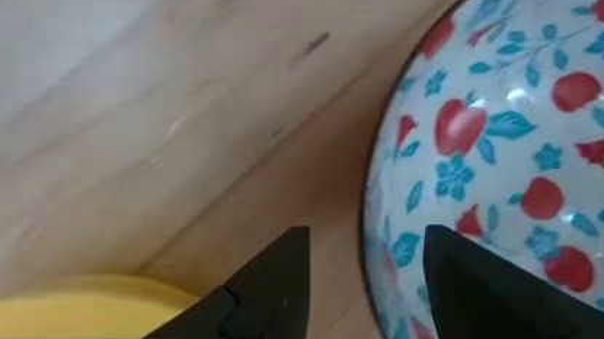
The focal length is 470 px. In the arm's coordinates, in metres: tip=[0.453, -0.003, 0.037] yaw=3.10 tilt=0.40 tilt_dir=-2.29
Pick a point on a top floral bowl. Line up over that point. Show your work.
Top floral bowl: at (574, 141)
Spot straight below the gripper: (325, 220)
Offset right in the picture ≈ 0.076 m
Offset up in the picture ≈ 0.025 m
Picture right, in the arm's axes = (cos(yaw), sin(yaw)) = (cos(3.10), sin(3.10)) = (-0.999, 0.042)
Picture up, in the arm's axes = (-sin(yaw), cos(yaw)) = (-0.042, -0.999)
Move = offset right · picture right + offset up · picture up = 0.076 · (-0.999, 0.042) + 0.025 · (-0.042, -0.999) = (-0.077, -0.022) m
New position = tip + move = (0.453, -0.003) + (-0.077, -0.022) = (0.376, -0.025) m
Length of the move = √((-0.077)² + (-0.022)²) = 0.080 m
Already lined up (within 0.02 m)? 0.080 ≥ 0.02, so no
